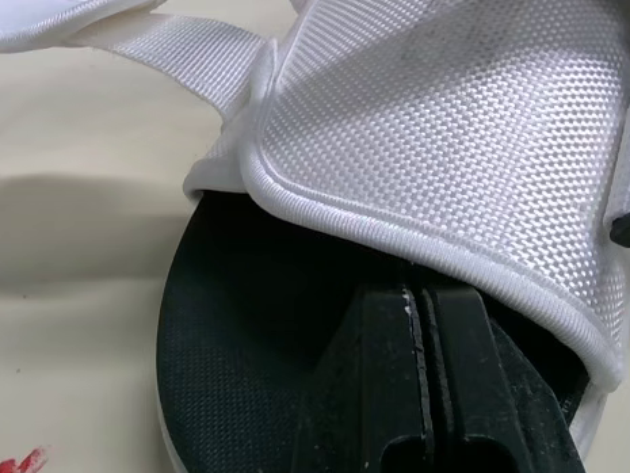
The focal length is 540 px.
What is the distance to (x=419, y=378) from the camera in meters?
0.06

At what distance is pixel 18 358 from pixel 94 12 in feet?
0.27

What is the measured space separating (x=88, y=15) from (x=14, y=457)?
96mm

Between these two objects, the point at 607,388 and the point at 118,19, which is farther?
the point at 118,19

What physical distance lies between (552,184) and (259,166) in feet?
0.17

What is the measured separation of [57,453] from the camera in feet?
0.37

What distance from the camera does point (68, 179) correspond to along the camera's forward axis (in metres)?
0.18

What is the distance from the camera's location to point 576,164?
3.54 inches

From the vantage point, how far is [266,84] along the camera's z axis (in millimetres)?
113

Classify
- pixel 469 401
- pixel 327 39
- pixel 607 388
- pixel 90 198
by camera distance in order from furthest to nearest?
1. pixel 90 198
2. pixel 327 39
3. pixel 607 388
4. pixel 469 401

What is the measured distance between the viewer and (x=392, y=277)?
0.292 ft

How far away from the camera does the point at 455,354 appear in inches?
2.51

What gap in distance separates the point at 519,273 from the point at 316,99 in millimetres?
50

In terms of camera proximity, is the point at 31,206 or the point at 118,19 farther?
the point at 31,206

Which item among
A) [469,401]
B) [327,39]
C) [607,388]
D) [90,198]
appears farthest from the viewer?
[90,198]

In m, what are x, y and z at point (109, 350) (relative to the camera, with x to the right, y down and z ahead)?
(-0.047, 0.026, 0.126)

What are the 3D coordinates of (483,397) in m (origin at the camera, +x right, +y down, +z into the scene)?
(0.019, 0.018, 0.059)

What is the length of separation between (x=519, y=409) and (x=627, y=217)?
0.04m

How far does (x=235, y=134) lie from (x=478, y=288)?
6.4cm

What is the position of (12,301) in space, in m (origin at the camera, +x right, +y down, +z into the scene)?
(-0.078, 0.017, 0.143)

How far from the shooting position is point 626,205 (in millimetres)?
83

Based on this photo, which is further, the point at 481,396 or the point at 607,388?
the point at 607,388

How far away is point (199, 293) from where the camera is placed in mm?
114
